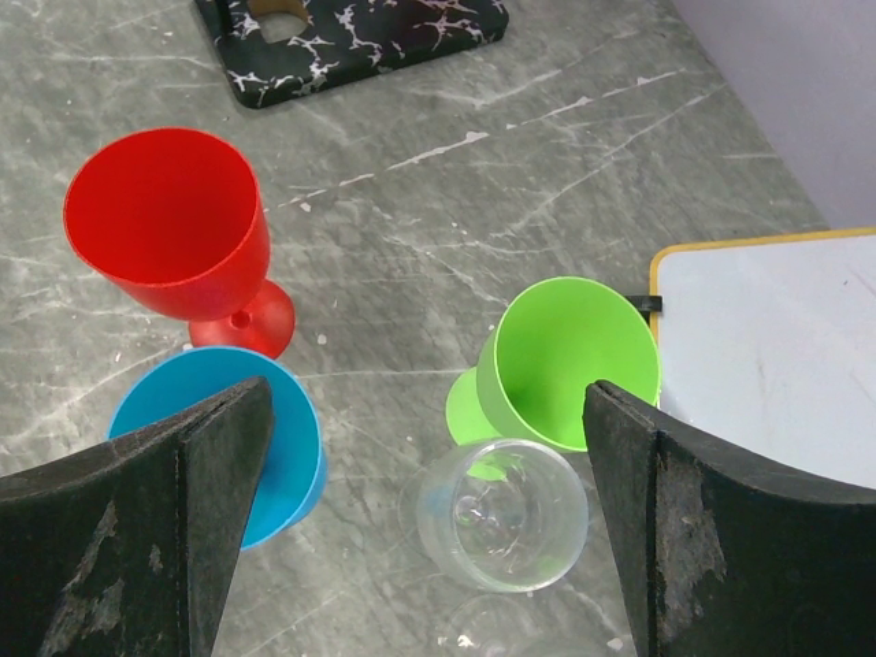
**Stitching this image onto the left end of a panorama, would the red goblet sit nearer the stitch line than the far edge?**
No.

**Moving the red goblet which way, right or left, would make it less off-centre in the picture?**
Right.

